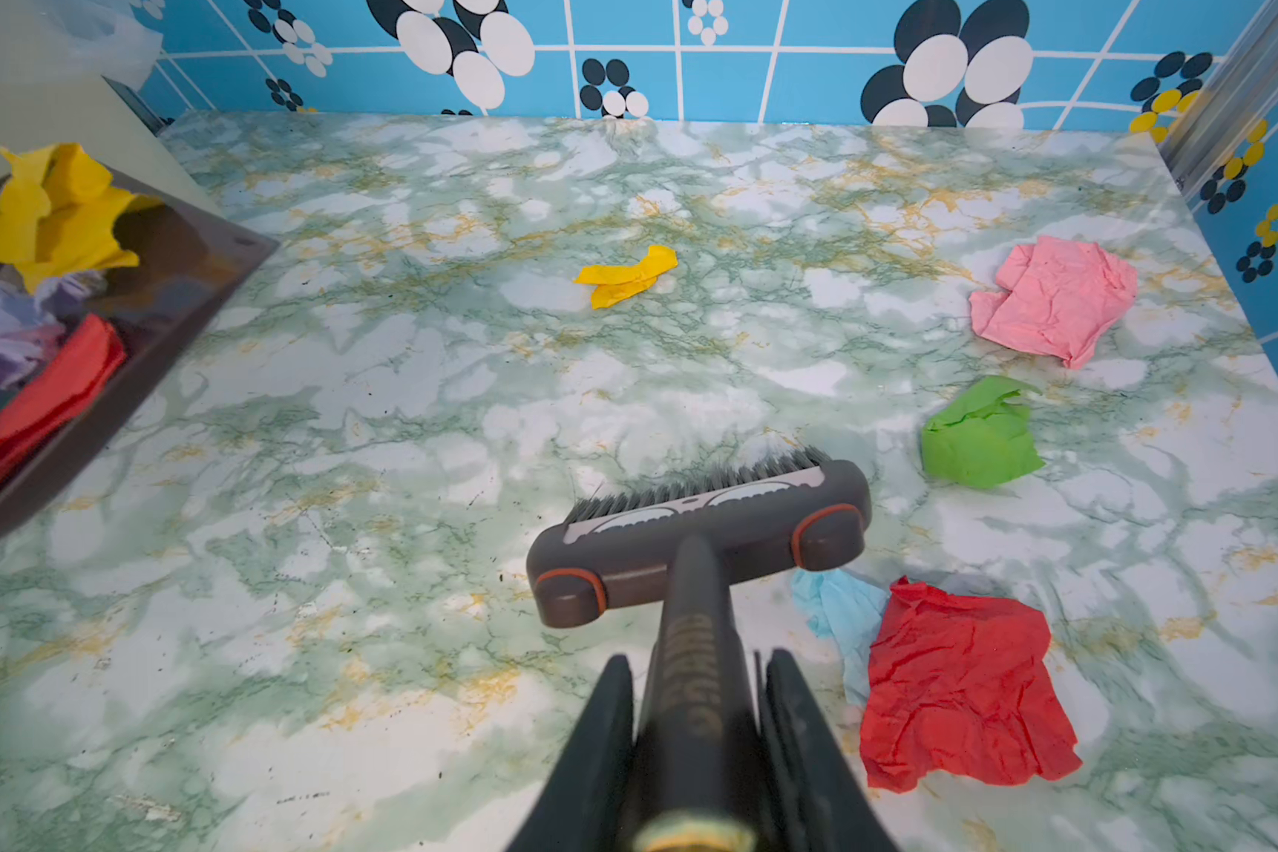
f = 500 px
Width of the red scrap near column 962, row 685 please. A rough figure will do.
About 0.09 m.

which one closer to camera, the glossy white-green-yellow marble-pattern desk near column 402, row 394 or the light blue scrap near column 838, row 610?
The light blue scrap, it seems.

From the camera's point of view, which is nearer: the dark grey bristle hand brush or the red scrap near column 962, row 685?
That's the dark grey bristle hand brush.

